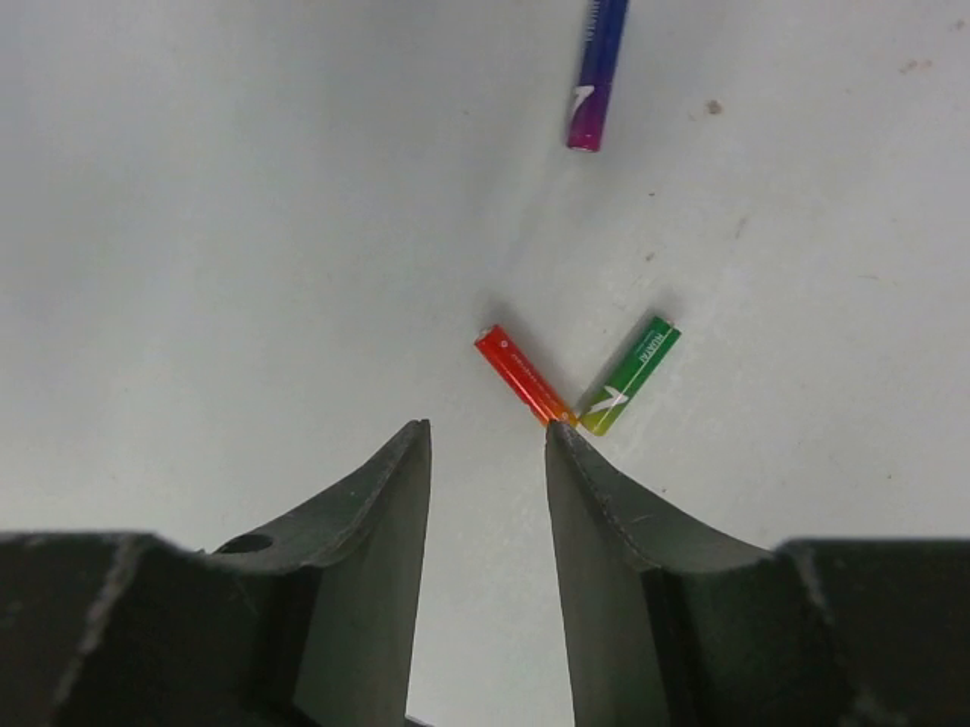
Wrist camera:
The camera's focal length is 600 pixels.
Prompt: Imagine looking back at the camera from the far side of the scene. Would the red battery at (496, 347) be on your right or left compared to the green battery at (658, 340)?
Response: Right

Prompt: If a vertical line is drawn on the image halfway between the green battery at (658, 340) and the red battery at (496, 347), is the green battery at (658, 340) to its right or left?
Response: Right

